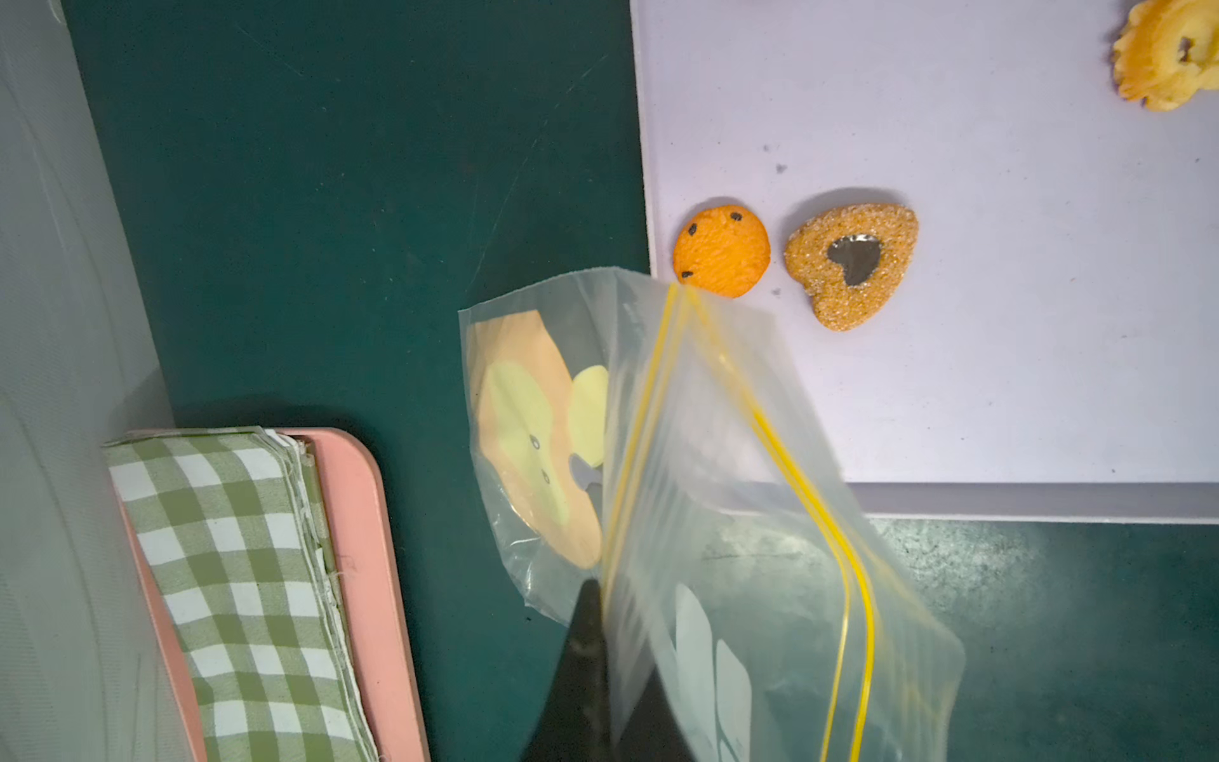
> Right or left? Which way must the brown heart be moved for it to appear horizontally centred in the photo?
left
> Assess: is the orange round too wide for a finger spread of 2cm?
Yes
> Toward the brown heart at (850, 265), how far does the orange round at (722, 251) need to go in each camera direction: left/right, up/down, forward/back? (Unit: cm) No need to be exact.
5 right / 1 down / 1 back
